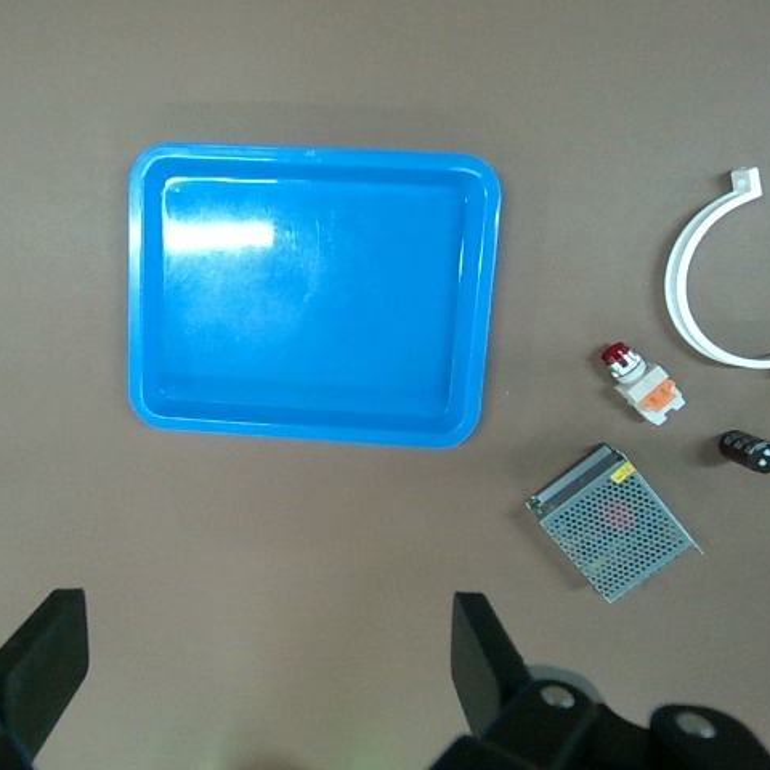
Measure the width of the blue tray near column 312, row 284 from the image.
~32.9 cm.

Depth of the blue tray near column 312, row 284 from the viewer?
~59.4 cm.

